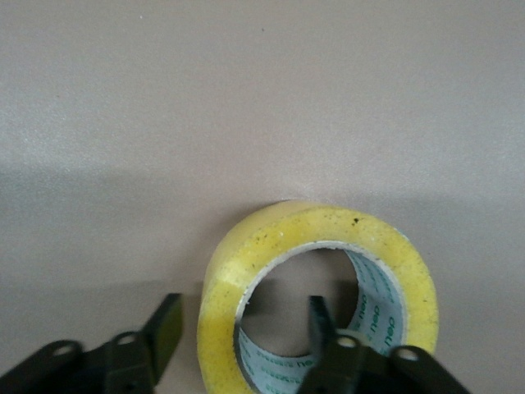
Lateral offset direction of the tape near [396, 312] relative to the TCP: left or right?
That's right.
